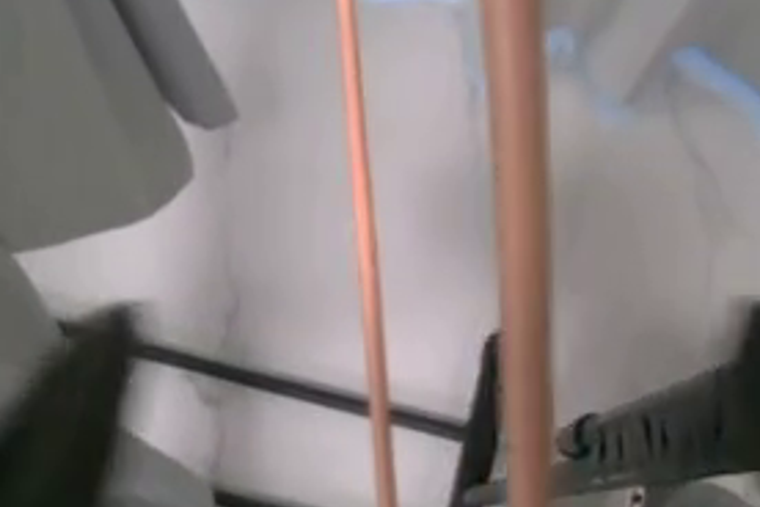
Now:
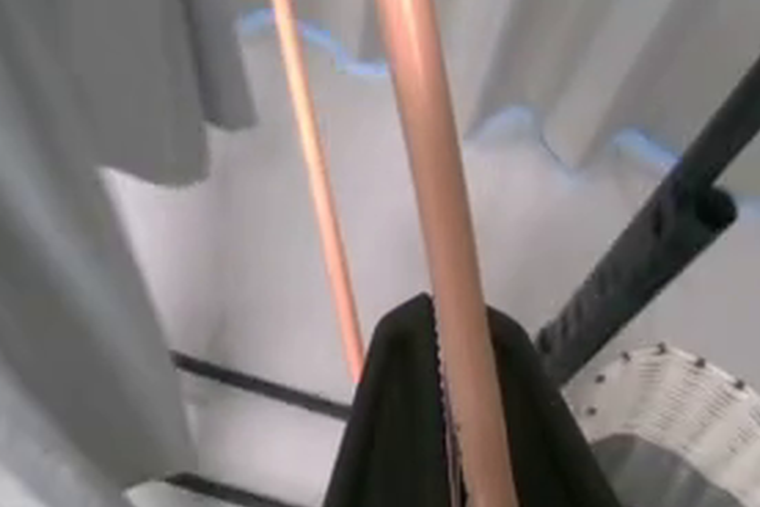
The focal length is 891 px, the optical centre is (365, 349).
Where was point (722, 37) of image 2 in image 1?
out of view
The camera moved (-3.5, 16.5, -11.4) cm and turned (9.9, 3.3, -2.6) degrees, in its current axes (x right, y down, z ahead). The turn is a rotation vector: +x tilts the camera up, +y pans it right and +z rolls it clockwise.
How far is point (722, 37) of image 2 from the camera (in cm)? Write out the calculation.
Same point in image 1: out of view, so can't triangulate
Depth ≈ 108.1 cm
